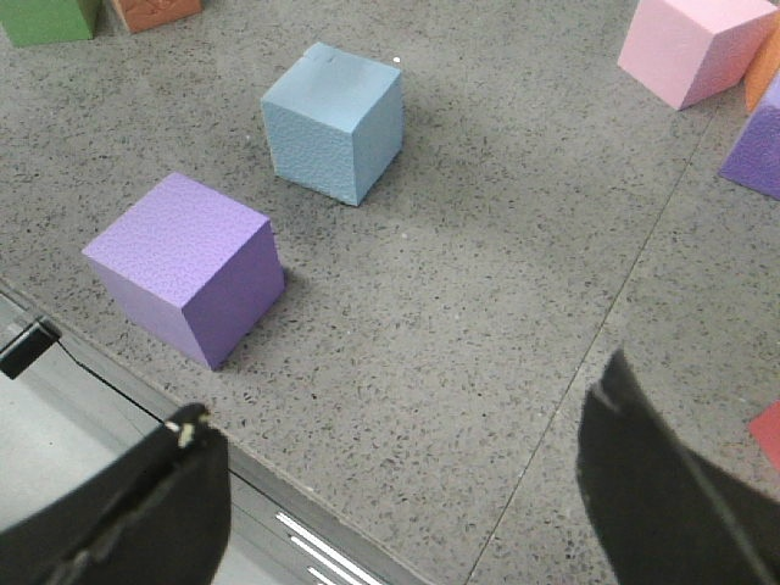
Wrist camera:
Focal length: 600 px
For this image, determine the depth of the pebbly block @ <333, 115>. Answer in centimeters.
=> 32.7 cm
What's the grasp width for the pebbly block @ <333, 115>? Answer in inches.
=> 3.6 in
